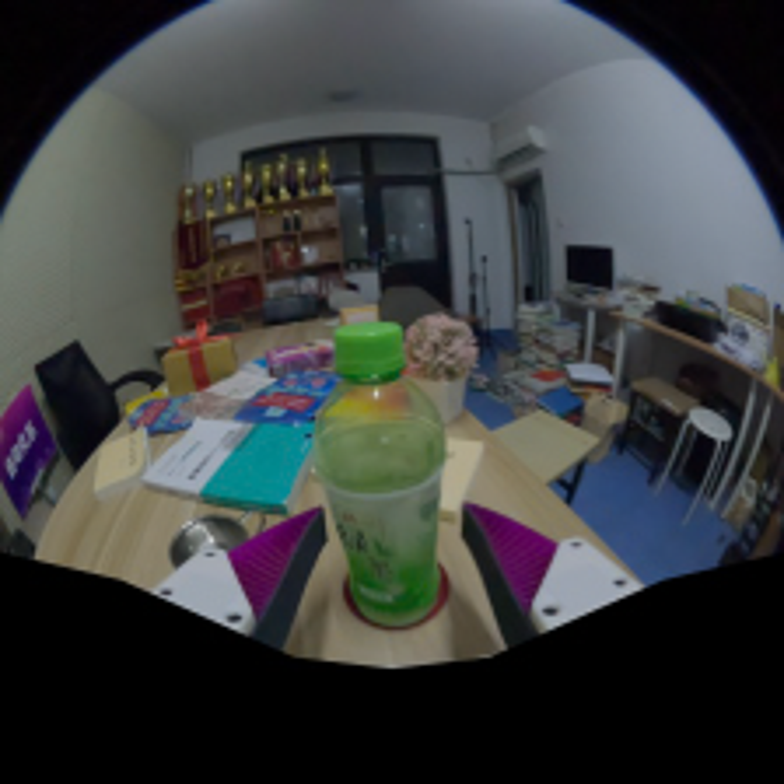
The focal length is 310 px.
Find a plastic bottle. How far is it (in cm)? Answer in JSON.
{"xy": [379, 446], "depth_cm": 12.0}
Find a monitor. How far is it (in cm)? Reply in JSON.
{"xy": [586, 264], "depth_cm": 185.4}
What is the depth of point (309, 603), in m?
0.203
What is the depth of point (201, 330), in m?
0.729
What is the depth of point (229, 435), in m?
0.437
